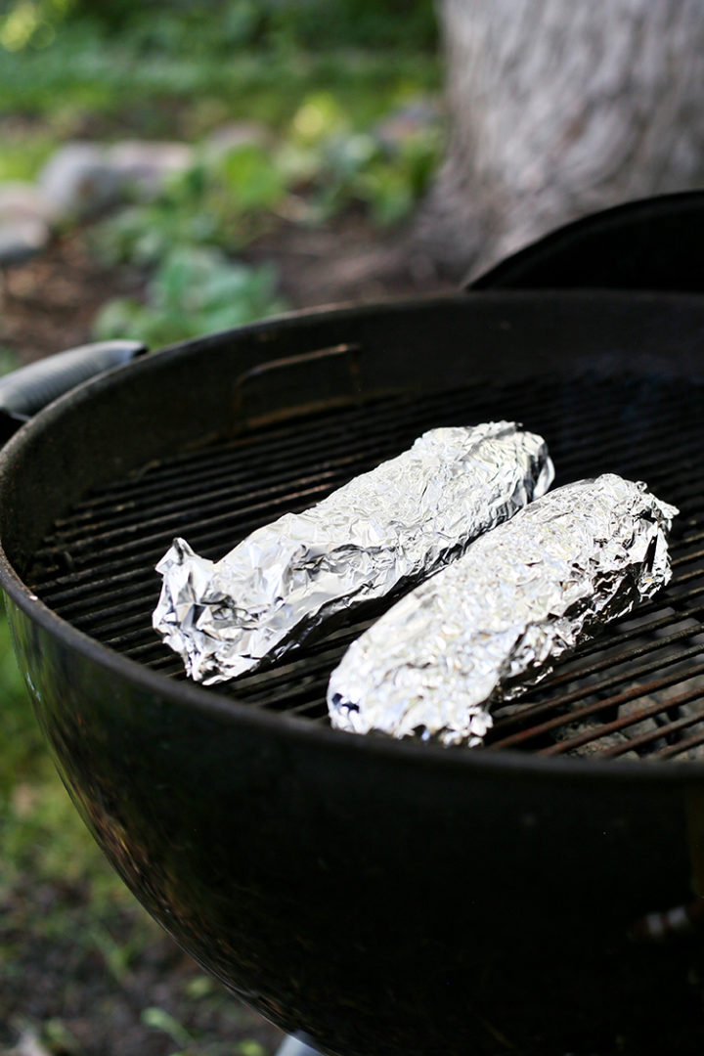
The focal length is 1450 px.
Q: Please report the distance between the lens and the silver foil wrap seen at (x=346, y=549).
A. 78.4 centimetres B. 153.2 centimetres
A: A
